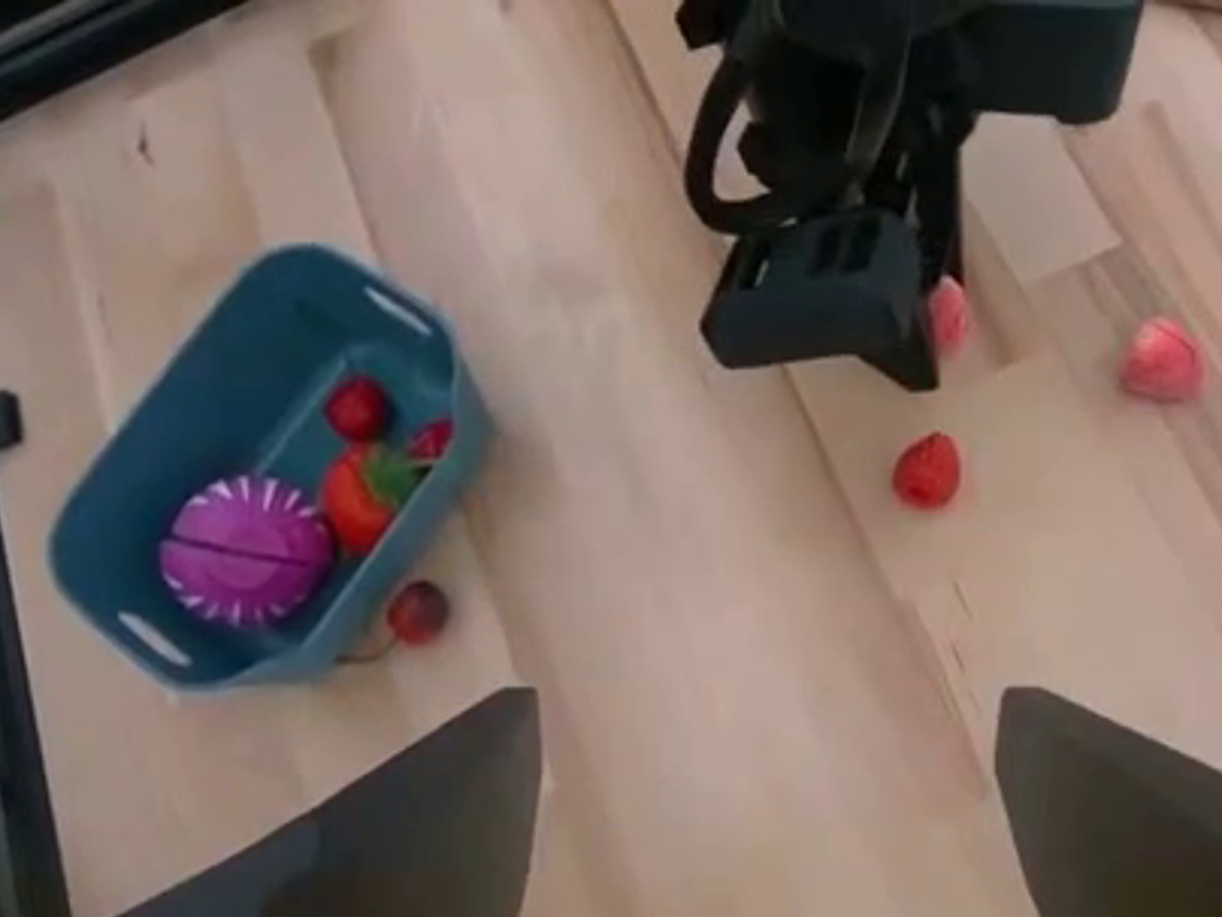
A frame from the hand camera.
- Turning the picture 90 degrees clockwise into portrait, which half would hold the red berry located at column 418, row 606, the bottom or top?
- top
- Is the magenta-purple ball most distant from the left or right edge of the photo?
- right
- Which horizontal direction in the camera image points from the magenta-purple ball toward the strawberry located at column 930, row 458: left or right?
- right
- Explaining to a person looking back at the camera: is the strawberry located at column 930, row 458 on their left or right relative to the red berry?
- left
